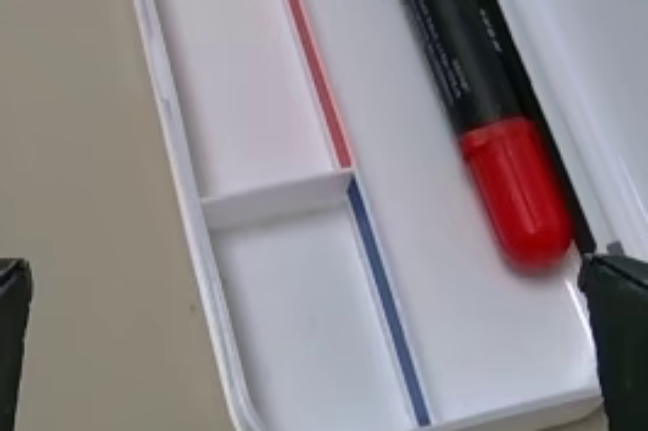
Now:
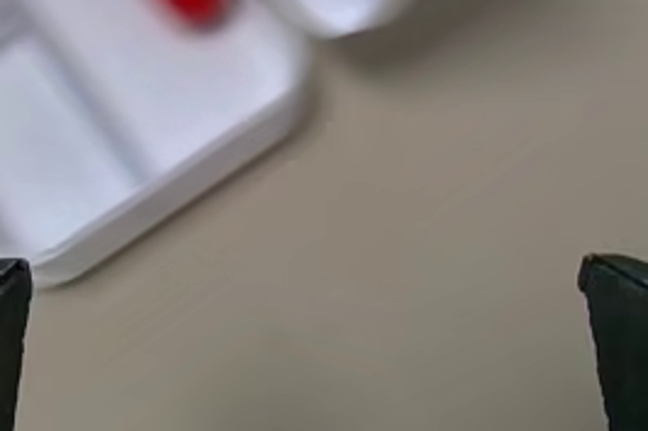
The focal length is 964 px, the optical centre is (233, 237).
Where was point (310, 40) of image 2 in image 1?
hidden
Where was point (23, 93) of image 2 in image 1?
[330, 276]
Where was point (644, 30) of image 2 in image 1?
out of view
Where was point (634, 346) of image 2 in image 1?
on the gripper
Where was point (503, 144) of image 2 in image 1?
out of view
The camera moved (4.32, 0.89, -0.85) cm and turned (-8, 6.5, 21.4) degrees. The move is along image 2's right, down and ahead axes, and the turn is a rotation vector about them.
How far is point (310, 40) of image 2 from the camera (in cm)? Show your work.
In image 1: hidden, so can't triangulate
Depth by eye ≈ 23.1 cm
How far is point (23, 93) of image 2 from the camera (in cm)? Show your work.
In image 1: (330, 276)
Lens distortion: small
Corrected for the turn = (330, 276) rotated by (8, -6.5, -21.4) degrees = (205, 126)
Parallax in x = 205 − 23 = 182 px
Pixels from centre = 205 − 233 = -28 px
Depth = (focal length × move right − pixels from centre × move ahead) ÷ parallax = (964 × 4.32 − (-28) × (-0.85)) ÷ 182 = (4164.48 − 23.8) ÷ 182 = 4140.68 ÷ 182 = 22.8 cm
